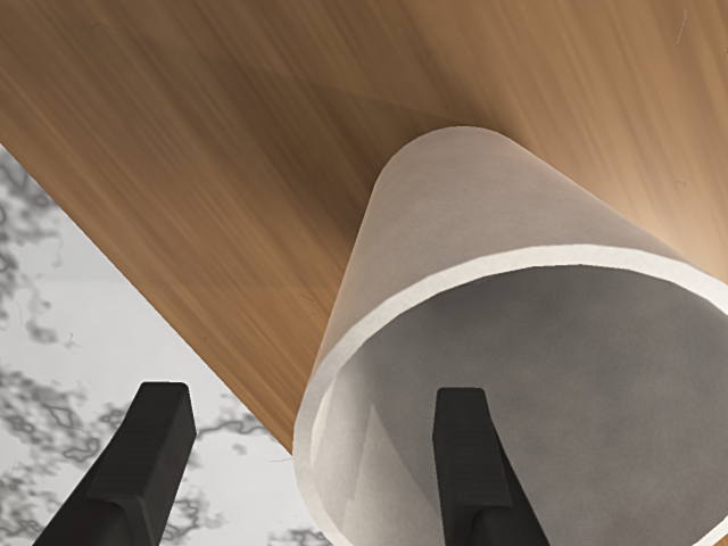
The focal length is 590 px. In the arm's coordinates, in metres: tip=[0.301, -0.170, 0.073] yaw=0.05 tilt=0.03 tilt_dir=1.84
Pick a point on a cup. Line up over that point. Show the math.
Cup: at (539, 346)
Going straight down, the gripper lands at: (335, 245)
Offset right in the picture: about 0.060 m
Offset up in the picture: about -0.009 m
Picture right, in the arm's axes = (cos(yaw), sin(yaw)) = (cos(0.05), sin(0.05)) = (0.999, 0.050)
Picture up, in the arm's axes = (-sin(yaw), cos(yaw)) = (-0.050, 0.999)
Move = offset right * picture right + offset up * picture up = 0.060 * (0.999, 0.050) + (-0.009) * (-0.050, 0.999) = (0.060, -0.006) m
Target = tip + move = (0.301, -0.170) + (0.060, -0.006) = (0.361, -0.176) m
Distance to move = sqrt(0.060^2 + (-0.006)^2) = 0.060 m
Already lined up (within 0.02 m)? 0.060 >= 0.02, so no
